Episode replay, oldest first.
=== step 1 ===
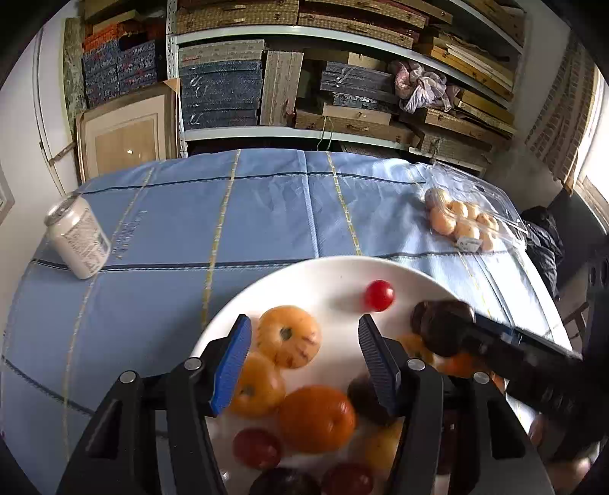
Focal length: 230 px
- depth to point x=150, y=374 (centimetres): 14.5
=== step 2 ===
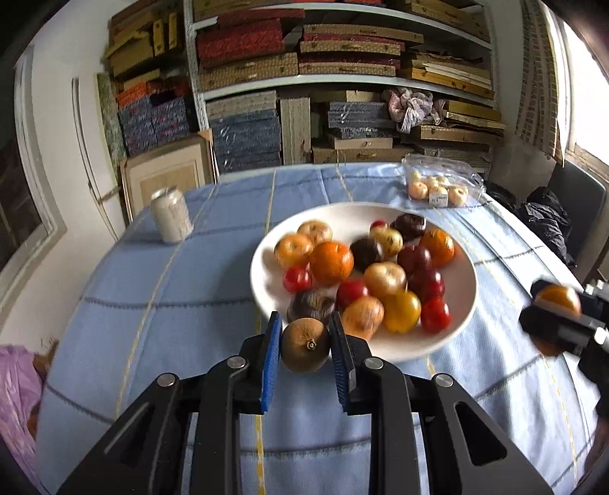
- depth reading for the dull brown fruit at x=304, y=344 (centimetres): 10.5
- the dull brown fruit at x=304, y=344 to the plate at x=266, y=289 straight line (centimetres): 14.1
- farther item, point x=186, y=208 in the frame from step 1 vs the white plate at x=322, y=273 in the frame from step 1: point x=186, y=208 in the frame from step 1
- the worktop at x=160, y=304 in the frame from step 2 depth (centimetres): 26.0
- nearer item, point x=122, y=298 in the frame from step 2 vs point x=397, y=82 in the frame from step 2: point x=122, y=298 in the frame from step 2
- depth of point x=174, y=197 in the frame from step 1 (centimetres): 28.8
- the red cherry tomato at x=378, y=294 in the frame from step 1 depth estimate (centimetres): 19.0
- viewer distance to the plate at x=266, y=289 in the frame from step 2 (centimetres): 24.0
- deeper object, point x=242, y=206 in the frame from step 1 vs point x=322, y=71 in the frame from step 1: point x=322, y=71 in the frame from step 1
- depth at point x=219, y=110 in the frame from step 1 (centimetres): 89.6
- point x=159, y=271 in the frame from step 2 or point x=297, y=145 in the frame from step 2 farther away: point x=297, y=145 in the frame from step 2
